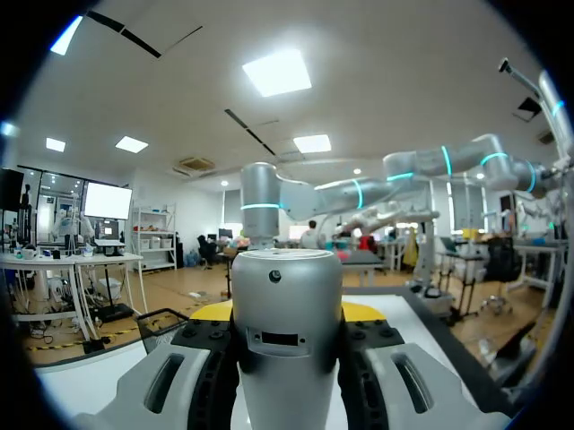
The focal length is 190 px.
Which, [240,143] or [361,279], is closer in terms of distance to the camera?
[361,279]

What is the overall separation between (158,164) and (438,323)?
16.864 ft

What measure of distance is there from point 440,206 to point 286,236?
486.1 cm

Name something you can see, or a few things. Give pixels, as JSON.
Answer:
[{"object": "probe", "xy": [287, 327]}]

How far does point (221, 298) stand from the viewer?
260.2 cm

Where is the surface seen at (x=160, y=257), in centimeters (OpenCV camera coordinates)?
(-343.3, 94.6, 405.7)

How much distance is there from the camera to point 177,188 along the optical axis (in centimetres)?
474.6

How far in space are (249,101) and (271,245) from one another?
2294 millimetres

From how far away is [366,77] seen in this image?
1534mm

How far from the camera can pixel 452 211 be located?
4.28 meters

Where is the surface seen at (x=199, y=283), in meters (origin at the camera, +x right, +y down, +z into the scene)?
(-1.788, 1.212, 3.263)

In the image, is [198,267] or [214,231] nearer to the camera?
[198,267]

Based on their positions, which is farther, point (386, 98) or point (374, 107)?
point (374, 107)

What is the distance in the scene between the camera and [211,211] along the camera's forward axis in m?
5.94

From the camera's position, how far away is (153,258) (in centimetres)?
385.2

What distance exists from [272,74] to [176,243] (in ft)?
15.43

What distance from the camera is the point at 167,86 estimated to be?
1.44 meters

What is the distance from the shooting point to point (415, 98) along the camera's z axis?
1649 mm
